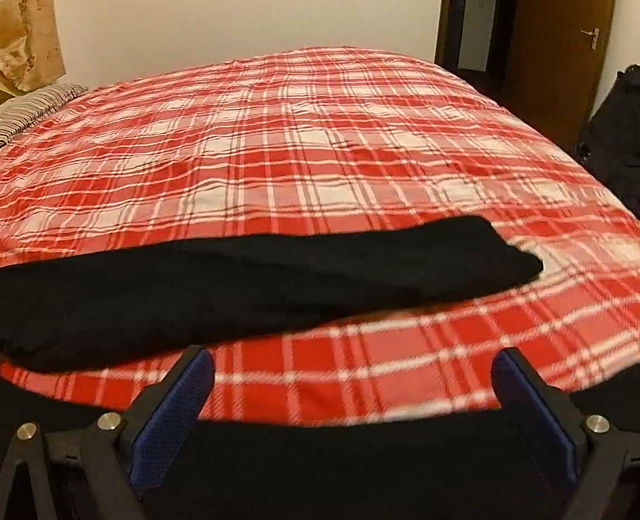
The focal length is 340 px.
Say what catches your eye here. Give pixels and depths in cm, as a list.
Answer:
- open brown door (564,13): 142.0 cm

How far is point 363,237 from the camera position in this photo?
1.165 feet

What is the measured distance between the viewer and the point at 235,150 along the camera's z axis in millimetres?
522

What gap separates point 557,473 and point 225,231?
14.46 inches

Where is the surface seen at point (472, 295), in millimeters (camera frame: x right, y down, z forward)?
(134, 32, 278)

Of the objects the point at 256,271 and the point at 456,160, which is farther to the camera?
the point at 456,160

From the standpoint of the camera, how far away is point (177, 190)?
448 mm

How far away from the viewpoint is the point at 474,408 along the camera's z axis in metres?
0.192

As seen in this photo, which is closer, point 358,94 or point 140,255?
point 140,255

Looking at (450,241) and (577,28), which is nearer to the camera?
(450,241)

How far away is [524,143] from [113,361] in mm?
735

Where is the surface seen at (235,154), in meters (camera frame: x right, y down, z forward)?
(-0.136, -0.165, 0.509)

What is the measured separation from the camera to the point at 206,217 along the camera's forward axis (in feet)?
1.298

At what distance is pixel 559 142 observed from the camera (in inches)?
75.58

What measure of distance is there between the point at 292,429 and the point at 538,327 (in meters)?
0.205

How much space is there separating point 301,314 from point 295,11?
219.2 cm

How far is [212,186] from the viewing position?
44.3 centimetres

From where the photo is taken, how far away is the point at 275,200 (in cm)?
41.7
